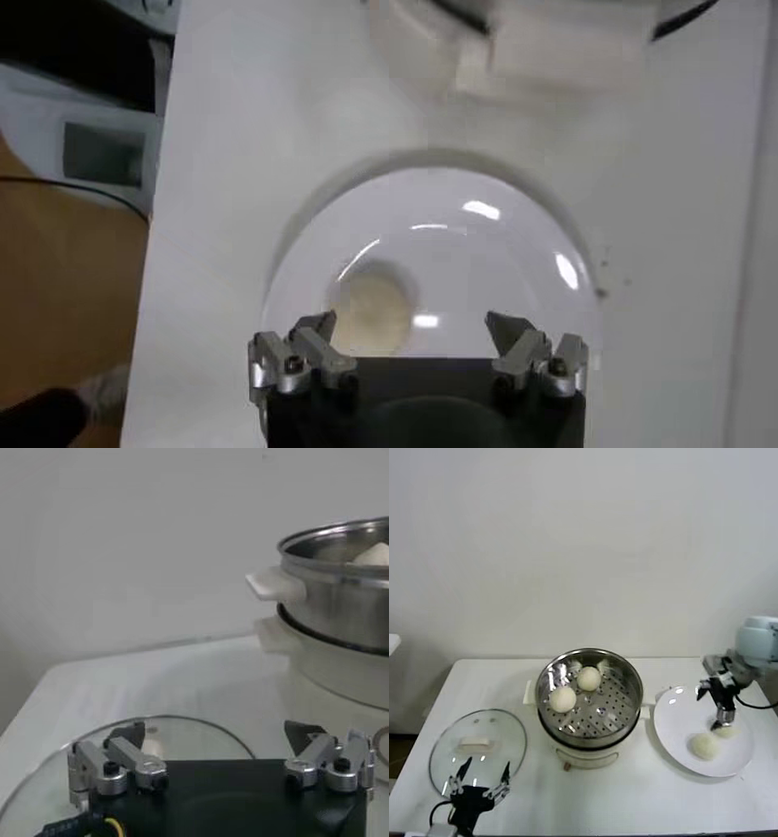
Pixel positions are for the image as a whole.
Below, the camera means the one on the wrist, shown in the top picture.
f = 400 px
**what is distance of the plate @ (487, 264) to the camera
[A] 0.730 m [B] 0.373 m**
B

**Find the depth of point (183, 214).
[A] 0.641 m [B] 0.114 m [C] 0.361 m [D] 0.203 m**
C

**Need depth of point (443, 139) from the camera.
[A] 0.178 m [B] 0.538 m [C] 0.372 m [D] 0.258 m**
C

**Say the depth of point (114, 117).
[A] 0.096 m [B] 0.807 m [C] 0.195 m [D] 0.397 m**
B

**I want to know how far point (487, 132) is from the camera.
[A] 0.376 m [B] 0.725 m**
A

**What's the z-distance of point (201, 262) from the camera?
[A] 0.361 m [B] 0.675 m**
A

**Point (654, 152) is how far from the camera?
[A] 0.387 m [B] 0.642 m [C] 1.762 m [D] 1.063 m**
A

